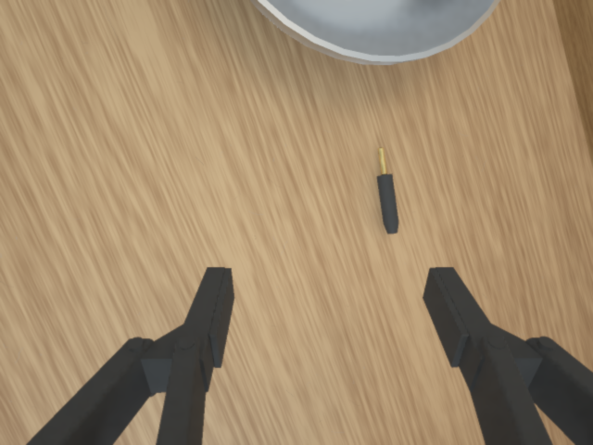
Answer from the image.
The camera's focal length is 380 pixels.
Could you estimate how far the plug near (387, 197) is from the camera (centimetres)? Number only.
25.0

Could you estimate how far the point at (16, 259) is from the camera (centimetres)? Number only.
20.7

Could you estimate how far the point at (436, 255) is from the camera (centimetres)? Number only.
27.3

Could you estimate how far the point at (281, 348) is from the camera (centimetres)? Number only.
24.7

